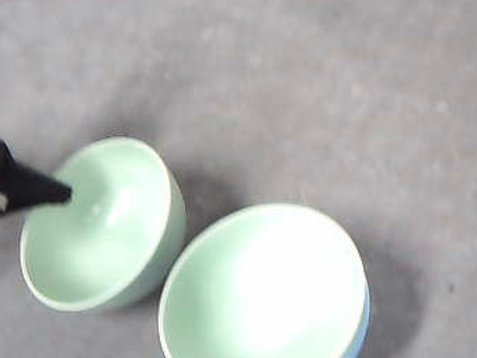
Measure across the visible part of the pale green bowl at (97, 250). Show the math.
Actual size: about 13.7 cm
Opposite edges: (57, 308), (155, 152)
Apparent size = sqrt((155 - 57)^2 + (308 - 152)^2) = 184 px
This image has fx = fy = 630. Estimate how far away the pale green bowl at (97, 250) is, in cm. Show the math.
Distance from the camera = focal length * actual size / apparent size = 630 * 13.7 / 184 = 46.9 cm
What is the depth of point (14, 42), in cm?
69.3
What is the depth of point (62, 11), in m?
0.702
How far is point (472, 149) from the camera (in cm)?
49.3
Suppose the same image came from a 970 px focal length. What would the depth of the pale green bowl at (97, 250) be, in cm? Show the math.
Distance from the camera = focal length * actual size / apparent size = 970 * 13.7 / 184 = 72.2 cm
